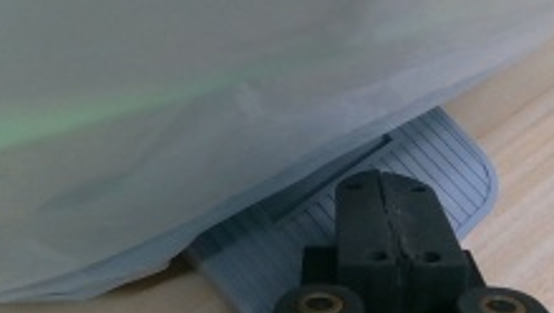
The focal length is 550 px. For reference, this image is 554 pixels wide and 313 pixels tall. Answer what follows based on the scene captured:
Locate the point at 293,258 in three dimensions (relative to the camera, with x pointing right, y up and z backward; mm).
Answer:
(3, -19, -102)

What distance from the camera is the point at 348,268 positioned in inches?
3.01

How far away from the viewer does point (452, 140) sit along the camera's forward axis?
0.13 meters

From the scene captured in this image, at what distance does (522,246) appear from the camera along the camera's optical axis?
0.413ft

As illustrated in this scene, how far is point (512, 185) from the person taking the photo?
5.36 inches

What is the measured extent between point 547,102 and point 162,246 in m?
0.12

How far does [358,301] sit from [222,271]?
53 millimetres

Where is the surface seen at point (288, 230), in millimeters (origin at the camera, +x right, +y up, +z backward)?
(2, -15, -107)

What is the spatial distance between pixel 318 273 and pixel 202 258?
4.1 cm

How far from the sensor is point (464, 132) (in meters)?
0.14

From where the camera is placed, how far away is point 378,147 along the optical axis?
0.406 feet

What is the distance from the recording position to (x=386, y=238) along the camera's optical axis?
8.2 centimetres

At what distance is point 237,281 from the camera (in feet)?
0.38

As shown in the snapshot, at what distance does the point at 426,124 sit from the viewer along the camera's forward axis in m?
0.14

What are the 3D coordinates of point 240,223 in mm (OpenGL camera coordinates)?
(-7, -14, -115)
